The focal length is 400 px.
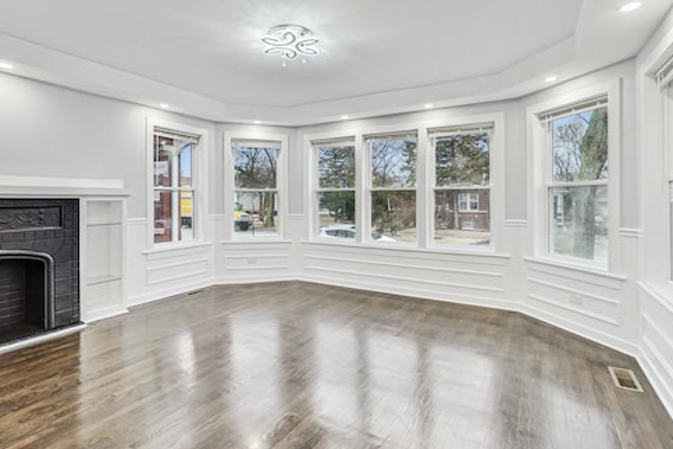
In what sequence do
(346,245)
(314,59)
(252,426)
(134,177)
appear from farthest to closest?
(346,245) → (134,177) → (314,59) → (252,426)

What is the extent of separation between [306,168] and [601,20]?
164 inches

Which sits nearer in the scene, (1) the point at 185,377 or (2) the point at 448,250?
(1) the point at 185,377

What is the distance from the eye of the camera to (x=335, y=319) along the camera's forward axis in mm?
4353

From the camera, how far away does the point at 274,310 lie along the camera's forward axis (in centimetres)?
461

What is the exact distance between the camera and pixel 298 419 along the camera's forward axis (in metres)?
2.42

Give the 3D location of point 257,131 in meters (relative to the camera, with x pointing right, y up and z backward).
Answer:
(-1.23, 1.46, -6.05)

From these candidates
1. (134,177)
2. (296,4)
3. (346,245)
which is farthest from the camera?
(346,245)

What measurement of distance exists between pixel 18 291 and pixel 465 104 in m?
5.29

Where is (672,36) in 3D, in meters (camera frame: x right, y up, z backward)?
(2.11, 1.19, -2.56)

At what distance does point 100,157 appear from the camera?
4415 mm

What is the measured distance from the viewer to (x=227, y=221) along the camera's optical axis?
236 inches

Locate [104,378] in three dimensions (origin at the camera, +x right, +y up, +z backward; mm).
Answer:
(-1679, -1108, -2874)

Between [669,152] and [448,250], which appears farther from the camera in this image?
[448,250]

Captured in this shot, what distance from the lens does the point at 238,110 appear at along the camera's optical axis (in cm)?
574

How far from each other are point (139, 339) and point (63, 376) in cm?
78

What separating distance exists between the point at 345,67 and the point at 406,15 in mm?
1267

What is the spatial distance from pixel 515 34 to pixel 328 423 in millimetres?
3322

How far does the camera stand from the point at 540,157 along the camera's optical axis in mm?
4487

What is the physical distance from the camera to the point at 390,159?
18.6ft

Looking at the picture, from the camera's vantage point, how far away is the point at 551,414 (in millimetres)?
2551

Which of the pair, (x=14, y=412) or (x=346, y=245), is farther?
(x=346, y=245)

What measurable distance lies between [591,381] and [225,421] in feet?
8.32
